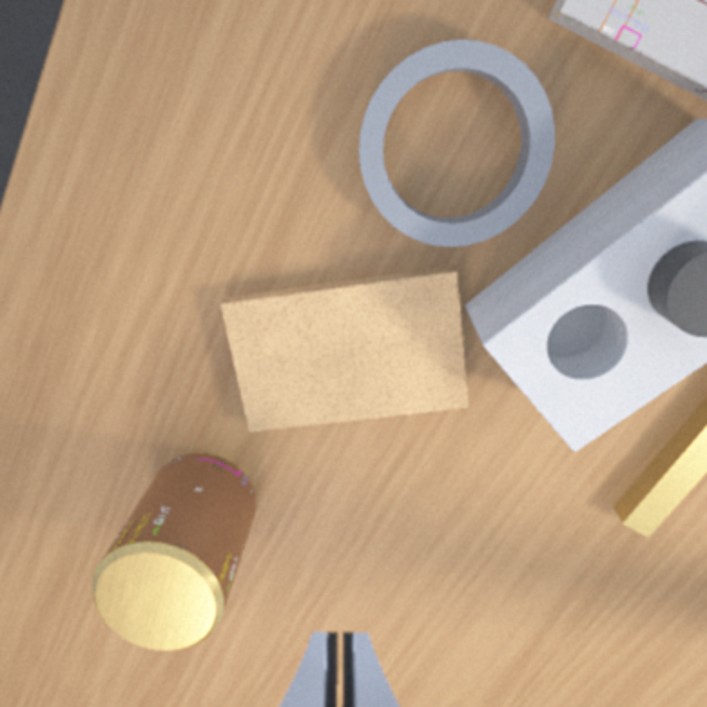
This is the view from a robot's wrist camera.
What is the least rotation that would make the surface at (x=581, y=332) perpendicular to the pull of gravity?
0°
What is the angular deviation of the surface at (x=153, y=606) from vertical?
90°
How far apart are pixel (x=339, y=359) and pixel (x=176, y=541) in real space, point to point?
14.0 centimeters
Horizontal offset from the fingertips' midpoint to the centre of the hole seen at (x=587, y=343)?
11.0 centimeters
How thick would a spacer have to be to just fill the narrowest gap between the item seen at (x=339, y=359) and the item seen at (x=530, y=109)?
1.5 centimeters
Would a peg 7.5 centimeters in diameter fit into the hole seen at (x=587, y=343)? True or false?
False
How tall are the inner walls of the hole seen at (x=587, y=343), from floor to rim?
3.5 centimeters
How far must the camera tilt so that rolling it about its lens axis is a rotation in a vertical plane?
71°
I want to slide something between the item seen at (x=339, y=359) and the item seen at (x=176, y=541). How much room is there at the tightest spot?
3.3 centimeters
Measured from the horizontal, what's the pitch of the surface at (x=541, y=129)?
0°
